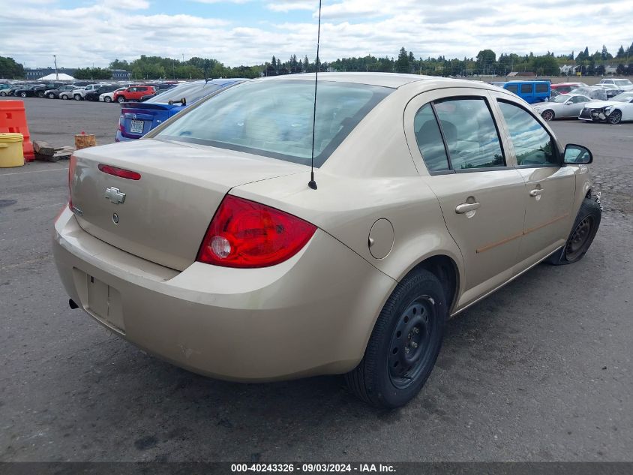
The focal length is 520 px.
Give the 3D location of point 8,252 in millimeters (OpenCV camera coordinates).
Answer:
(-2854, 139, 4861)

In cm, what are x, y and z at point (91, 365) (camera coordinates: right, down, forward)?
(-130, 74, 302)

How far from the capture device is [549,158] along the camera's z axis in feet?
12.9

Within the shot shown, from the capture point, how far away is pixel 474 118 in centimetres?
323

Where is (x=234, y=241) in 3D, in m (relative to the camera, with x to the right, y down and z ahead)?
(-0.32, 0.01, 2.06)

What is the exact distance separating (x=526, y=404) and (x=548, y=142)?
2131 millimetres

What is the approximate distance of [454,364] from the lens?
3152 millimetres

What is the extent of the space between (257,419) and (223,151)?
1.34 m

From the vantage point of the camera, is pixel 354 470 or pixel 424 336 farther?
pixel 424 336

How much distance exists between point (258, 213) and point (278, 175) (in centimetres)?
27

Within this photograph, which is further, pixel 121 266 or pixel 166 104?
pixel 166 104

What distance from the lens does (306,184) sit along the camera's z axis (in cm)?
219

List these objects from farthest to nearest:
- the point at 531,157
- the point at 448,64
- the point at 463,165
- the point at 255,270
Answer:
the point at 448,64, the point at 531,157, the point at 463,165, the point at 255,270

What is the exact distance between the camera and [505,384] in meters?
2.93

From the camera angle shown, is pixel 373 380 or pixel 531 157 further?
pixel 531 157

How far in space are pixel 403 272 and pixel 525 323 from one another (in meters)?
1.79

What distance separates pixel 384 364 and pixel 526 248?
5.69ft

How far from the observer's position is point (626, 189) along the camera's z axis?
28.2 ft

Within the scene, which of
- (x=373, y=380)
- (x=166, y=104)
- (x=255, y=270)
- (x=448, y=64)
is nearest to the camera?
(x=255, y=270)

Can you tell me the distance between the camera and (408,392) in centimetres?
268

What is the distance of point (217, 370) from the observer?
83.0 inches

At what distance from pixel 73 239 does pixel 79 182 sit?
0.29m

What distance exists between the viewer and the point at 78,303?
2622 millimetres
